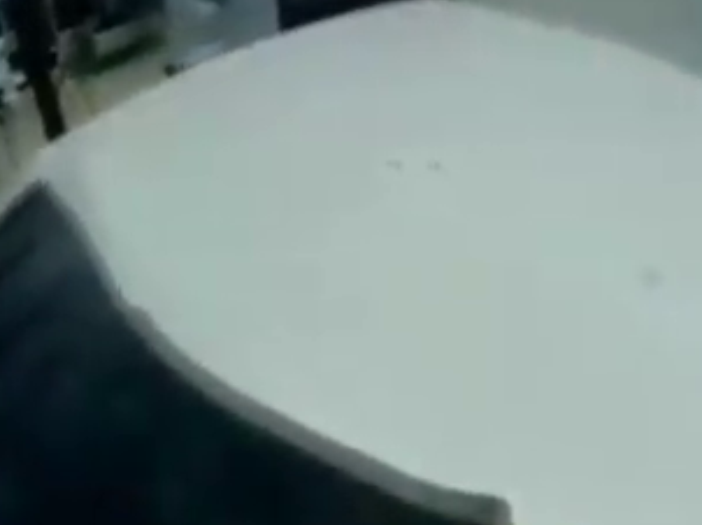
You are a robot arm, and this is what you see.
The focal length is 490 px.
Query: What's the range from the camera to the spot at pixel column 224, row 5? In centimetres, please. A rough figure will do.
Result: The depth is 210 centimetres.
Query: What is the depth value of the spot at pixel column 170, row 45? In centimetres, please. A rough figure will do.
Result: Looks like 236 centimetres.
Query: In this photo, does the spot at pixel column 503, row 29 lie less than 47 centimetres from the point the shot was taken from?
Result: no
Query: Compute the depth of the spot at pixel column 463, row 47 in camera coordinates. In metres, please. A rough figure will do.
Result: The camera is 0.67 metres from the spot at pixel column 463, row 47.
